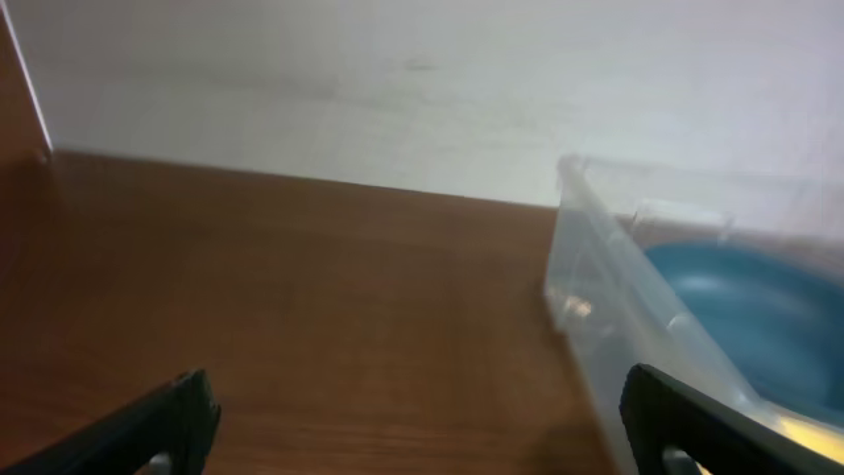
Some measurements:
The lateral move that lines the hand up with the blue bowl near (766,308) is 0.312 m right.
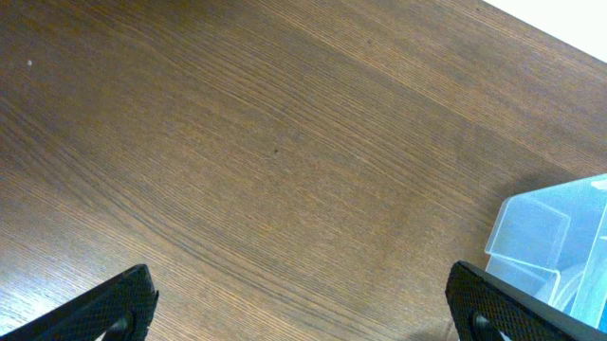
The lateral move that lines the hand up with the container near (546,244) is 0.256 m right.
